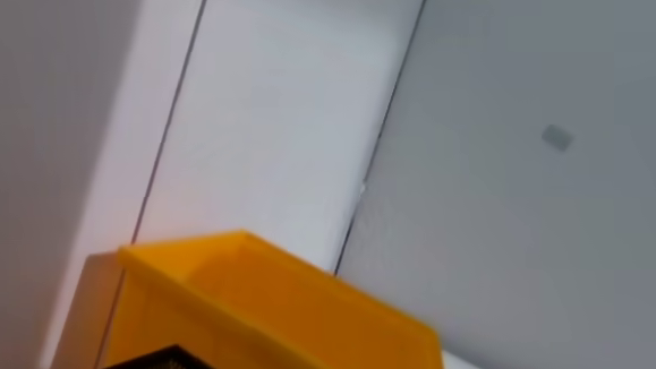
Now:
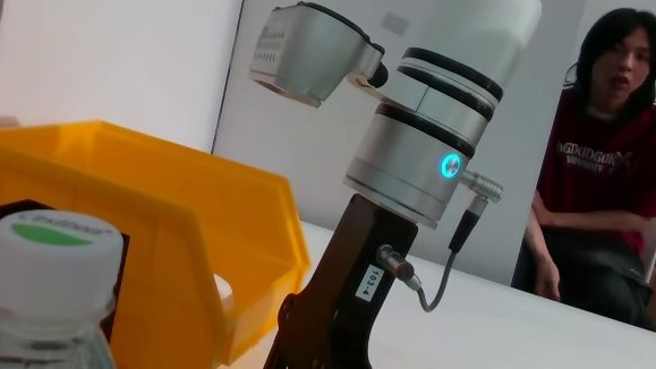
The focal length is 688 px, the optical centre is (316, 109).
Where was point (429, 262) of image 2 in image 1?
out of view
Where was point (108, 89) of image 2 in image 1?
[254, 193]
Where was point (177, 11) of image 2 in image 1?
[327, 114]
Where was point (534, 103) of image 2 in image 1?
out of view
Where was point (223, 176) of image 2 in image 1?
[367, 314]
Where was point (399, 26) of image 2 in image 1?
[561, 141]
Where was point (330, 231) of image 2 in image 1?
[465, 360]
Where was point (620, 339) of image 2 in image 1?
out of view
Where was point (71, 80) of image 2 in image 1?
[222, 187]
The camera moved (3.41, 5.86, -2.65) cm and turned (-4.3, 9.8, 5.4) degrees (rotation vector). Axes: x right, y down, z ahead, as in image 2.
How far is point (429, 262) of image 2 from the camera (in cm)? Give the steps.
In image 1: out of view, so can't triangulate
Depth ≈ 79.6 cm
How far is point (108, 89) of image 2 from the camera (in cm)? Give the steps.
In image 1: (254, 193)
Lens distortion: small
Corrected for the turn = (254, 193) rotated by (4.3, -9.8, -5.4) degrees = (139, 154)
Shift in y = 154 - 89 = 65 px
Pixels from centre = 154 - 109 = 45 px
Depth = (focal length × move down - pixels from centre × move ahead) / shift = (688 × 5.86 - 45 × (-2.65)) / 65 = (4031.68 - (-119.25)) / 65 = 4150.93 / 65 = 63.9 cm
